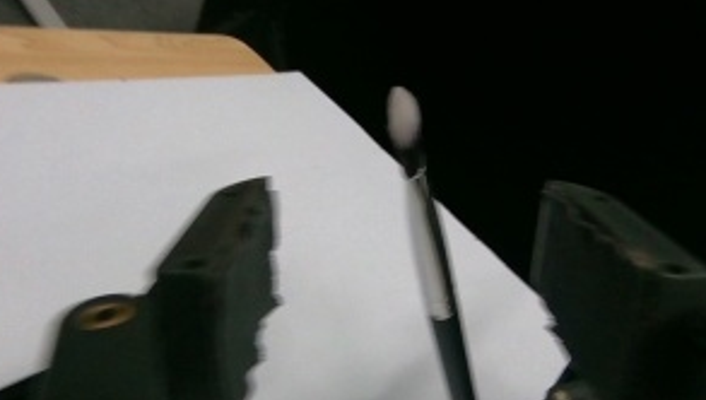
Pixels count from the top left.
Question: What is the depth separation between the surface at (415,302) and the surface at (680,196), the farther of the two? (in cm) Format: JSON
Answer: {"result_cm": 52.6}

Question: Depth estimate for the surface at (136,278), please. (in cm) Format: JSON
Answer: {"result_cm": 27.9}

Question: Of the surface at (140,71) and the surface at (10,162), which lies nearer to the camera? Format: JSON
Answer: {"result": "surface at (10,162)"}

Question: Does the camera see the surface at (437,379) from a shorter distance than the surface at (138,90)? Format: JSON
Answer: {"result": true}

